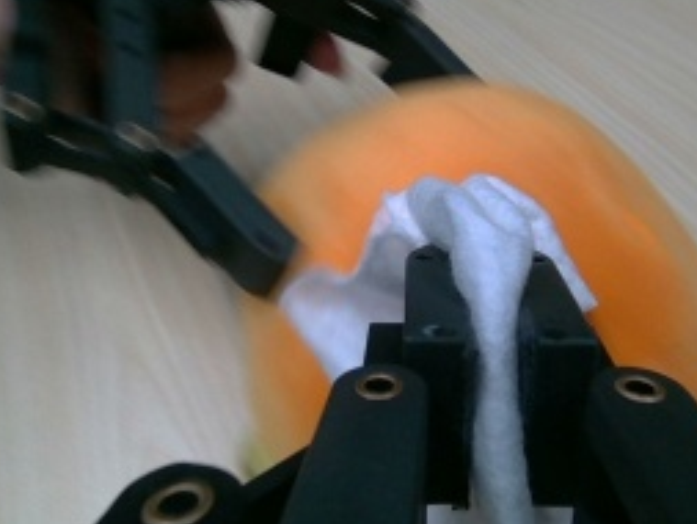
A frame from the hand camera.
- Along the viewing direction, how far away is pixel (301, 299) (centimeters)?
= 11.4
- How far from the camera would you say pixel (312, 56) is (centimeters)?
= 19.4
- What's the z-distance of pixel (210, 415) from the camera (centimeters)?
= 20.9
